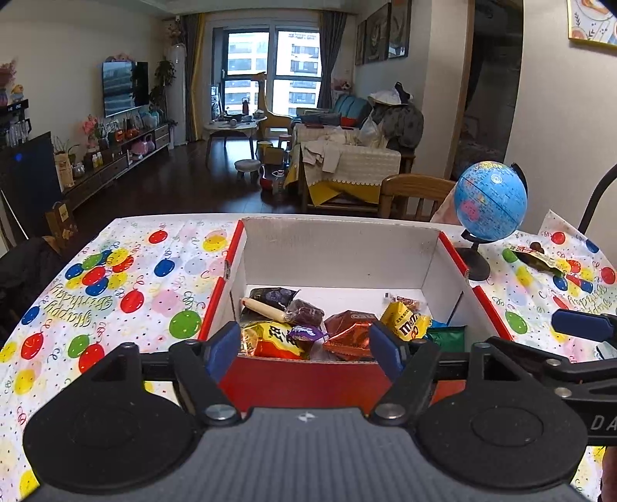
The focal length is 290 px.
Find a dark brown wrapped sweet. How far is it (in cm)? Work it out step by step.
Location: (304, 312)
Opposite edges: (286, 307), (321, 323)
Size in the image = √((321 - 286)² + (323 - 307)²) = 38 px
Actual size ≈ 4.0 cm
Depth = focal length · actual size / size in the image = 290 · 4.0 / 38 = 30.5 cm
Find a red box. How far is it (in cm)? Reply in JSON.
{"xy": [304, 380], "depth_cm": 20.7}
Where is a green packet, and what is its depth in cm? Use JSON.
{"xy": [446, 336], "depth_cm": 28.2}
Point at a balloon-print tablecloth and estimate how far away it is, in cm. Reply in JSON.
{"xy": [127, 285], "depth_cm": 39.0}
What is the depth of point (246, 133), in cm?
313.8
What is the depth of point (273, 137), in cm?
409.0
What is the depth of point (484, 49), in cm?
310.0
